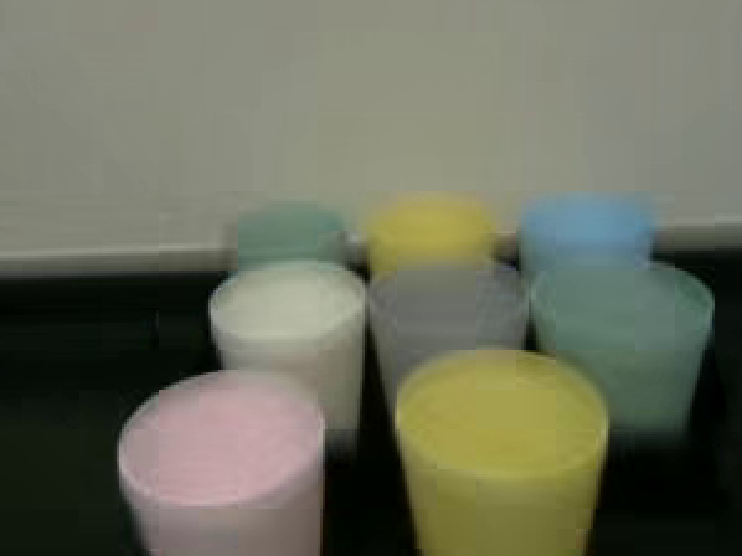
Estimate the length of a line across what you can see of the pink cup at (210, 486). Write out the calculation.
Real span ≈ 7.2 cm
Edge pixels: (122, 486), (321, 486)
Span in the image = 321 - 122 = 199 px
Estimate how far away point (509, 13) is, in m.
0.538
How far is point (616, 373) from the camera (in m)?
0.362
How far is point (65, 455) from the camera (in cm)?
46.8
